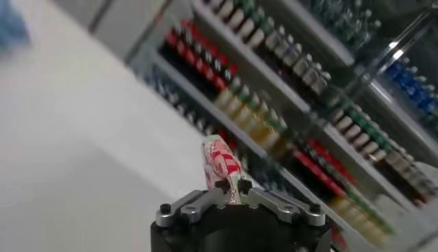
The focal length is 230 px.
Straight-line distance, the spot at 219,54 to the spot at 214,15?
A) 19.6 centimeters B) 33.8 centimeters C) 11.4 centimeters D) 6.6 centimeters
A

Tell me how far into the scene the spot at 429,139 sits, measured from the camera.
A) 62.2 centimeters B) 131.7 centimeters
B

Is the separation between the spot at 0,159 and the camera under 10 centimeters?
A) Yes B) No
B

